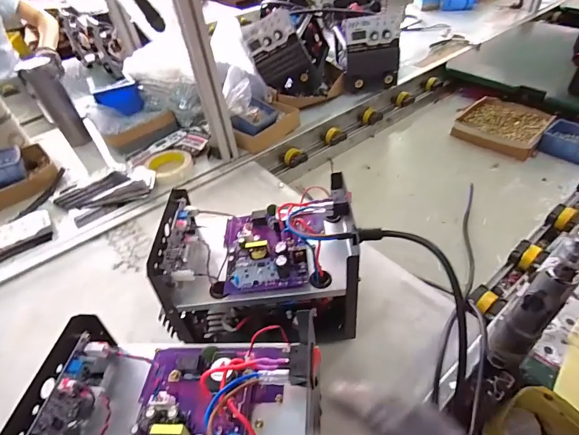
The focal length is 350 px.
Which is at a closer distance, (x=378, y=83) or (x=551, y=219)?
(x=551, y=219)

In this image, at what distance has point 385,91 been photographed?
1.071m

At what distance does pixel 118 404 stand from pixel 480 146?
97.7 cm

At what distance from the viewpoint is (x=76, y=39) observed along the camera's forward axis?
4.504 ft

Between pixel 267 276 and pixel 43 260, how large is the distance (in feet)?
1.616

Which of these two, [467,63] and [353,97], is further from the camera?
[467,63]

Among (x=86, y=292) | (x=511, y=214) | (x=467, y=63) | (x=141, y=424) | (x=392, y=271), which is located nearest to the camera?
(x=141, y=424)

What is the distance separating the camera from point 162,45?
37.92 inches

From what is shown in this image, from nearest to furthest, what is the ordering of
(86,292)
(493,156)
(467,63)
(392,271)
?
(392,271), (86,292), (493,156), (467,63)

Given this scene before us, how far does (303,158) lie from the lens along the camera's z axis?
89.3 centimetres

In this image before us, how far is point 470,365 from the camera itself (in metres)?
0.450

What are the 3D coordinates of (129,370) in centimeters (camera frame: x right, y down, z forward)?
(-16.8, 16.3, 37.9)

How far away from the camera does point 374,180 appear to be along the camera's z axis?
87.8 cm

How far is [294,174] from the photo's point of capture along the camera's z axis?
0.899m

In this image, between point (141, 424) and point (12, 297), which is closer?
point (141, 424)

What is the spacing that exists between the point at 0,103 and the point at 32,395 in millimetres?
867

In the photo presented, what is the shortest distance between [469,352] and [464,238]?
303 millimetres

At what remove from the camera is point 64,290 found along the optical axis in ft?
2.046

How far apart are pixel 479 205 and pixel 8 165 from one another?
106.3 cm

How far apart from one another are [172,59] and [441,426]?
40.41 inches

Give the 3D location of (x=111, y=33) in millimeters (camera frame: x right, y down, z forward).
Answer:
(-580, -603, 1230)

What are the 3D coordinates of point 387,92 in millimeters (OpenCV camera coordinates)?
(301, -379, 1071)

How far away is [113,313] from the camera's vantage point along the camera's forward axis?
0.583 metres
